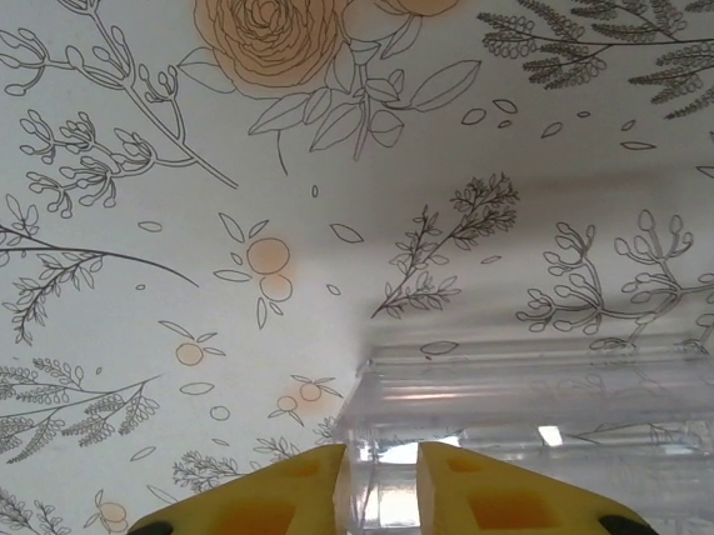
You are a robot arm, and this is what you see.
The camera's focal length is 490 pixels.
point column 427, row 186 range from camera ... 137 mm
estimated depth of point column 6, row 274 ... 154 mm
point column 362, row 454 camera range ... 154 mm
